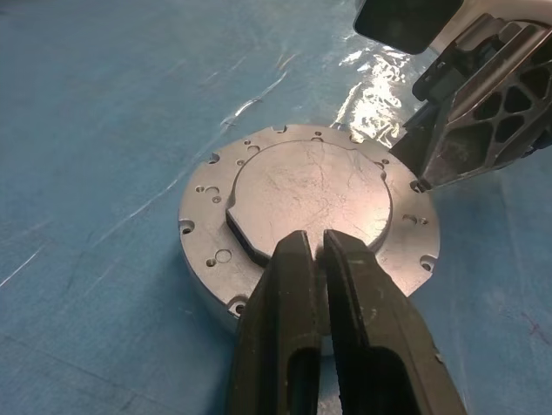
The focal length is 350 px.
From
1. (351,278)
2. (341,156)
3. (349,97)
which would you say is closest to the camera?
(351,278)

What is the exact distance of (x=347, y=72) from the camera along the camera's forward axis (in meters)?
0.287

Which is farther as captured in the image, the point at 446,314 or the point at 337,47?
the point at 337,47

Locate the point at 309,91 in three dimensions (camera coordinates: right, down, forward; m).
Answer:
(0.025, -0.088, 0.259)

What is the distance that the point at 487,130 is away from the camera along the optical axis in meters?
0.117

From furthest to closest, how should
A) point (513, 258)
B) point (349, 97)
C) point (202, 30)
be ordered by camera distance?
point (202, 30), point (349, 97), point (513, 258)

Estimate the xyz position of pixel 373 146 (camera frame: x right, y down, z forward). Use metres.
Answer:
(0.041, -0.026, 0.144)

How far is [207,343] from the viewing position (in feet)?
0.410

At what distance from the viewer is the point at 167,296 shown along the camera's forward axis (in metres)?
0.136

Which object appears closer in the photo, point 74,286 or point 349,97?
point 74,286

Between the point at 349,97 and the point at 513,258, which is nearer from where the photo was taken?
the point at 513,258

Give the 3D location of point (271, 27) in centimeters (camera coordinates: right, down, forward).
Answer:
(-0.5, -17.6, 33.5)

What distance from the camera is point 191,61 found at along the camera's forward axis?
27.3 centimetres

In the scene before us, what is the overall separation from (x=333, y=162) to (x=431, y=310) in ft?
0.244

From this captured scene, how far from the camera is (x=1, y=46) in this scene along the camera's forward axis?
26.2 cm

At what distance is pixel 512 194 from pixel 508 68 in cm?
11.1

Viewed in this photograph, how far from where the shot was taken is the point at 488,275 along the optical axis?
15.5 cm

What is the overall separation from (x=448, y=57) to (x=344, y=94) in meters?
0.122

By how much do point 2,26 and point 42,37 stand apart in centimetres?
4.0

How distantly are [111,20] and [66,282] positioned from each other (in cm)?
27.9

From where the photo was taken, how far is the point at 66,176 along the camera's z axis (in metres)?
0.176

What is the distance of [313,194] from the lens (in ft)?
0.389

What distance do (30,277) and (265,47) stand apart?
0.835ft
